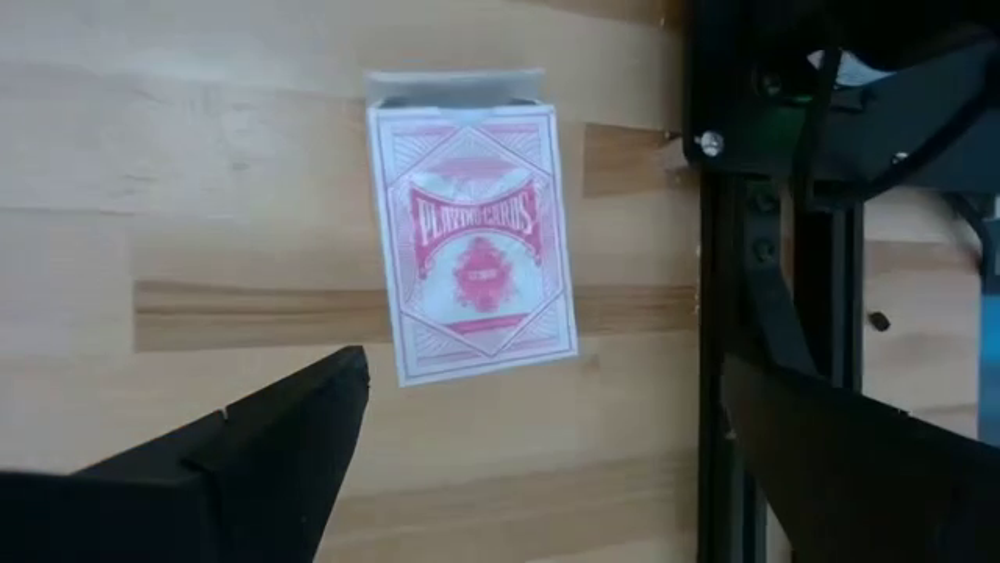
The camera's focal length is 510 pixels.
Q1. Would a 4.3 cm slot accommodate the pink-white card @ [463, 161] widthwise?
A1. Nope

